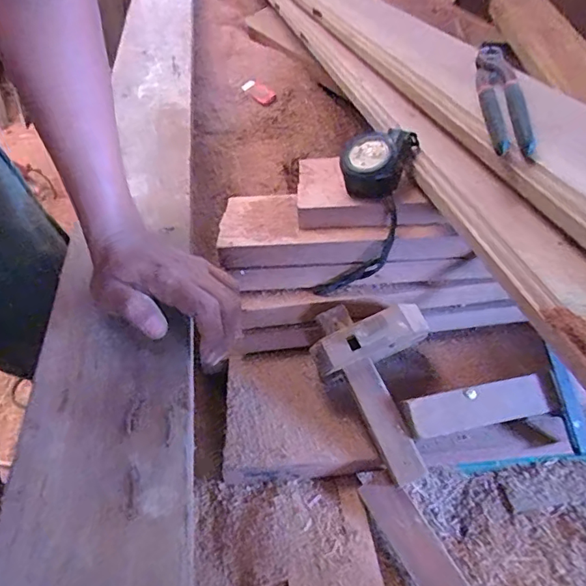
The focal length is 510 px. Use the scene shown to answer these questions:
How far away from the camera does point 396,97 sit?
59.3 centimetres

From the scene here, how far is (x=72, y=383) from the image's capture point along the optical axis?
0.377m

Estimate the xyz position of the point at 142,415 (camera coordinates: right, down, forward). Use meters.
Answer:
(-0.107, 0.087, 0.362)

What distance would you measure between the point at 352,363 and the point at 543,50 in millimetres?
1009

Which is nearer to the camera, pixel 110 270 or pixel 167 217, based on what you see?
pixel 110 270

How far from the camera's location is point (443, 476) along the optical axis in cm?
49.1

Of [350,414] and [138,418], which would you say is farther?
[350,414]

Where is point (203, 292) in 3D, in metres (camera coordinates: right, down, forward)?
(-0.066, -0.001, 0.374)

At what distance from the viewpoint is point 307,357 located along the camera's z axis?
50.5 centimetres

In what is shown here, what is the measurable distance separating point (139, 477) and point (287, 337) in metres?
0.213

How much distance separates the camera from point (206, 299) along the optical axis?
0.373 metres

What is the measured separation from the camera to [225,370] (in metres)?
0.516

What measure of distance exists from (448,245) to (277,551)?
31.0 centimetres

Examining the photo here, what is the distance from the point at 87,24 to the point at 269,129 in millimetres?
618

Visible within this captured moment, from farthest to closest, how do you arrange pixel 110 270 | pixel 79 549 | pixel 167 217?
pixel 167 217
pixel 110 270
pixel 79 549

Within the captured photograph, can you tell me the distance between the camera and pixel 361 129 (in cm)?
92.4

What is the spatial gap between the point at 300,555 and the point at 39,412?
230 millimetres

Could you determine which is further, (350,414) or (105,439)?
(350,414)

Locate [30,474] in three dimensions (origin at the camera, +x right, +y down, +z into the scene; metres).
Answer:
(-0.172, 0.119, 0.331)

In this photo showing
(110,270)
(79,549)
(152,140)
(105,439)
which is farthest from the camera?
(152,140)

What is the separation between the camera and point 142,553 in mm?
302

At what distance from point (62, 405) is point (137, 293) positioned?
0.097m

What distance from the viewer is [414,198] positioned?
0.489 meters
